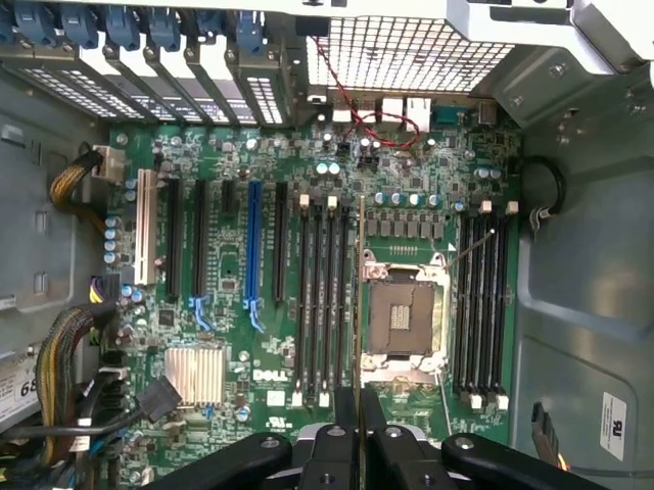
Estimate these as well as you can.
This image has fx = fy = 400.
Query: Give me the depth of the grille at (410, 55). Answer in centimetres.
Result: about 22.7 centimetres
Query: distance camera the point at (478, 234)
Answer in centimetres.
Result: about 31.5 centimetres
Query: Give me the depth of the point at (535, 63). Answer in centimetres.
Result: about 21.3 centimetres
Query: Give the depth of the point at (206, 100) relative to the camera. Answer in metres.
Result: about 0.264 metres
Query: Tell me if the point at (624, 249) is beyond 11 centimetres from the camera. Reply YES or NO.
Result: YES
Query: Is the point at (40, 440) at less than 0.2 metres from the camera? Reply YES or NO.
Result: NO
